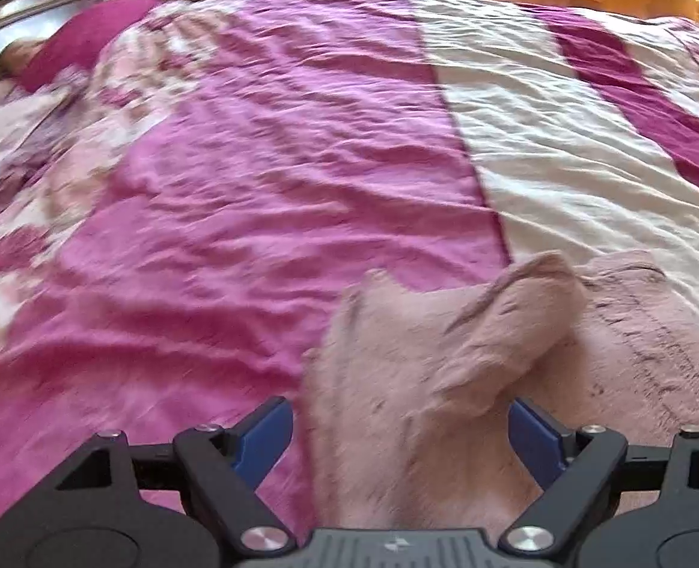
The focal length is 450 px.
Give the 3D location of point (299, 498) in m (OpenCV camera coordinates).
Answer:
(-0.029, 0.112, 0.217)

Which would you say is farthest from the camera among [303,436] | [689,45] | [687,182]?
[689,45]

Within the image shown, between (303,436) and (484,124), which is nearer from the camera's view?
(303,436)

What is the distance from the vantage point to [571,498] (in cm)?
6.5

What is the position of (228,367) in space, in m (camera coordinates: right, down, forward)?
(-0.080, 0.054, 0.283)

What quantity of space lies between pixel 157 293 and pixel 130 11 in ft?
3.524

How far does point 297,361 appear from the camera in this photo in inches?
11.27

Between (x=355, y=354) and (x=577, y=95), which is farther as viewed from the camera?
(x=577, y=95)

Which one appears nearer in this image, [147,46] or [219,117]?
[219,117]

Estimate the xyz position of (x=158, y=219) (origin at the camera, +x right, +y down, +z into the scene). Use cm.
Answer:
(-19.7, -6.7, 43.0)

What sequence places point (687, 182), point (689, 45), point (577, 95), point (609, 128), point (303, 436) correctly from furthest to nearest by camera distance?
point (689, 45) → point (577, 95) → point (609, 128) → point (687, 182) → point (303, 436)

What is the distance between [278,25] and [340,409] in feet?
3.008

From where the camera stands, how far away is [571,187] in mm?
427

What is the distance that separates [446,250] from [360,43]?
61.8 cm

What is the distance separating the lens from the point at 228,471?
0.263ft

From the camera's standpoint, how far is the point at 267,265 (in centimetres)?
35.1

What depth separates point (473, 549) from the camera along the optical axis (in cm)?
5.5

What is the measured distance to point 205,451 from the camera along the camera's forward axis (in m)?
0.088

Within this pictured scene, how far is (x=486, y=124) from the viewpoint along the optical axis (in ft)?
1.794

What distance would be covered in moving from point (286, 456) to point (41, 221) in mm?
437

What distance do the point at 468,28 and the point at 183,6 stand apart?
0.744 metres

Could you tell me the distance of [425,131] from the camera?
52.0cm

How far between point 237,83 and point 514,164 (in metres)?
0.501
